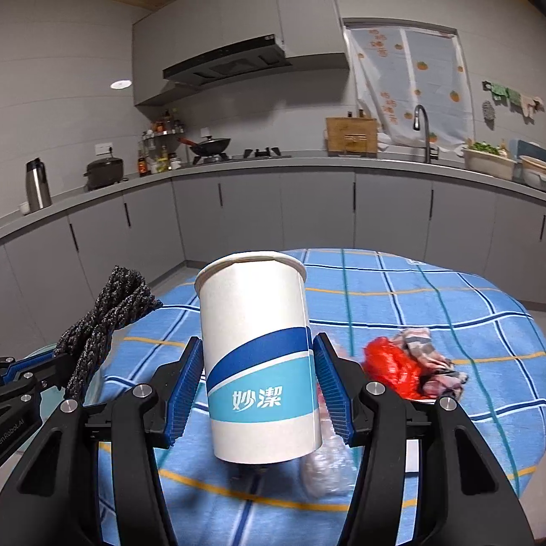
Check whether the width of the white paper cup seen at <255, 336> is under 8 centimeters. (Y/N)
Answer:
Y
